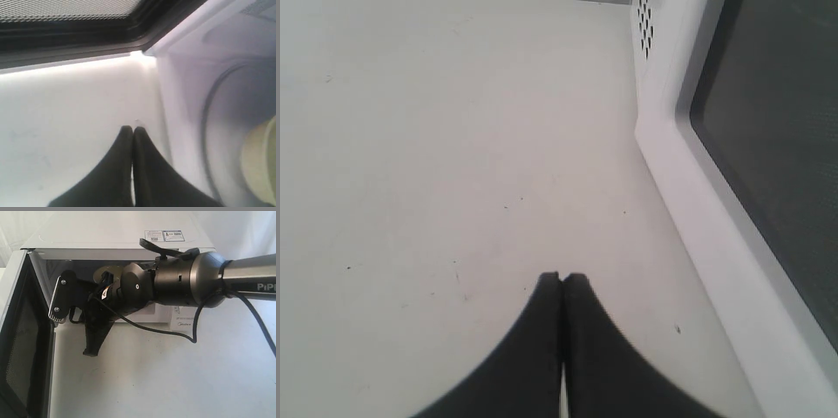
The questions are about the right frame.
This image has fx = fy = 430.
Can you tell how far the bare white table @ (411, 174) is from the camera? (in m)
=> 0.340 m
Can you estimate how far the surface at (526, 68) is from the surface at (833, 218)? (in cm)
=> 37.8 cm
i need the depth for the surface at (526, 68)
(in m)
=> 0.488 m
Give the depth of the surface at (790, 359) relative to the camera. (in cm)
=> 18.7 cm
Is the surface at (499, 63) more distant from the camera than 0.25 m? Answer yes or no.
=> Yes
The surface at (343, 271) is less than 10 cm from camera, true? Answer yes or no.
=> No
